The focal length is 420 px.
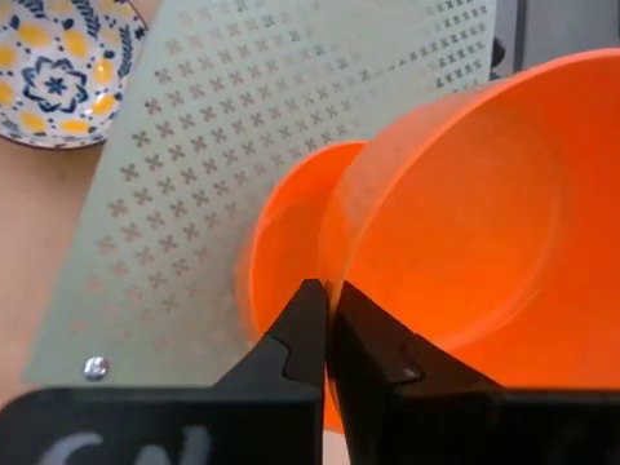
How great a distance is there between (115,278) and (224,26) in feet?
0.436

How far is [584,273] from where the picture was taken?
0.161 m

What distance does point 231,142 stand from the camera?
19.8 cm

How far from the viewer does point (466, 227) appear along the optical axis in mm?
155

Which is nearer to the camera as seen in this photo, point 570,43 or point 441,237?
point 441,237

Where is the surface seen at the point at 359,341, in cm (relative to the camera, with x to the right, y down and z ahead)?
(0.8, 1.8, 7.1)

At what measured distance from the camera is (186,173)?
184 millimetres

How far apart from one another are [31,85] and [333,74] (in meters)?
0.203

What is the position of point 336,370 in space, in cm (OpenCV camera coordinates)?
(0.5, 2.9, 8.7)

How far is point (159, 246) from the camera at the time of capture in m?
0.173

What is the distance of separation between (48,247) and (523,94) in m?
0.283

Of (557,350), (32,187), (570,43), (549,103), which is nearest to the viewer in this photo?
(549,103)

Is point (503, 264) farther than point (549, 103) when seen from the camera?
Yes

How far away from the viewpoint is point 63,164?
0.279 meters

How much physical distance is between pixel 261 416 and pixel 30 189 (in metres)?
0.300

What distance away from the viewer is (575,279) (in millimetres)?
163

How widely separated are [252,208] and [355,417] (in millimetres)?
136

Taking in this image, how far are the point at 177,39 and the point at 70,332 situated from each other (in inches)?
5.41

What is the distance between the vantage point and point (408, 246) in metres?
0.149

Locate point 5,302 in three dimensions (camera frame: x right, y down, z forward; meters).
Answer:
(-0.196, 0.045, 0.252)

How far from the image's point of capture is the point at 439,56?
0.932 ft

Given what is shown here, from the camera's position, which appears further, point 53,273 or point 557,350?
point 53,273

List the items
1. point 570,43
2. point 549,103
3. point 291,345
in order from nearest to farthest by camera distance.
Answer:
point 291,345, point 549,103, point 570,43
